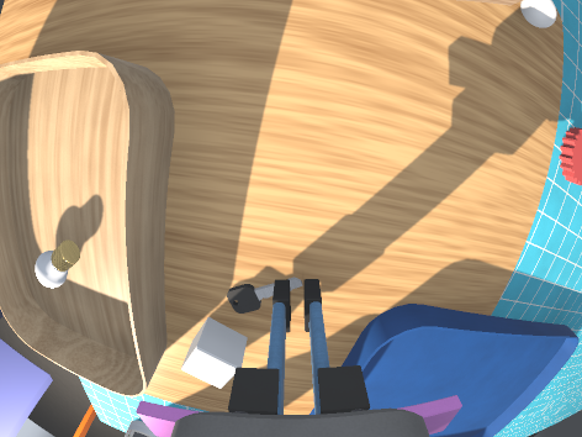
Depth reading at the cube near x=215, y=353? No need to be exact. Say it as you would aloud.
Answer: Six inches
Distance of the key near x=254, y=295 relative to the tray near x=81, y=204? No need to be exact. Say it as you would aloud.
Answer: Five inches
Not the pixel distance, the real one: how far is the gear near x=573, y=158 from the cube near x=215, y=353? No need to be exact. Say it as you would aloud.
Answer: Eleven inches
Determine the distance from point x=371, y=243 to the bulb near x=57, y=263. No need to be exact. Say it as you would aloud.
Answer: Eight inches
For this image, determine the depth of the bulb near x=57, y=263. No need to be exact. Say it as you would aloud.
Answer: Five inches
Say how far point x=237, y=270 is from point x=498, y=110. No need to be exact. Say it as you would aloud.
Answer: Seven inches
